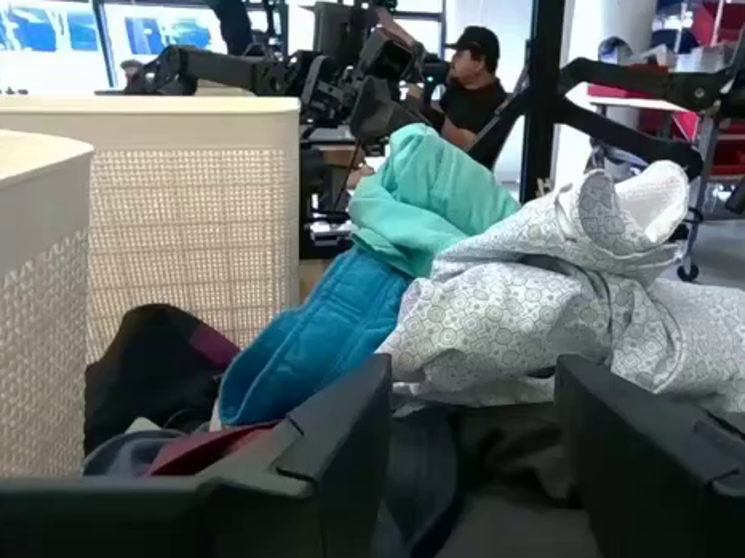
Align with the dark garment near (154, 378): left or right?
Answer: left
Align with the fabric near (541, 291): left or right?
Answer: right
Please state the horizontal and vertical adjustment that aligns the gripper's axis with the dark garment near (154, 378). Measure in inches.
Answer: 8.1 inches to the left, then 5.1 inches down
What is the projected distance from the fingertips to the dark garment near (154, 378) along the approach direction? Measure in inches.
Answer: 8.8 inches
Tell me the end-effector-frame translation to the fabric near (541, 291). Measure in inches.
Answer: 1.6 inches to the right, then 1.1 inches down, then 5.1 inches forward
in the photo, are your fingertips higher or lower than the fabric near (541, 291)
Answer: lower
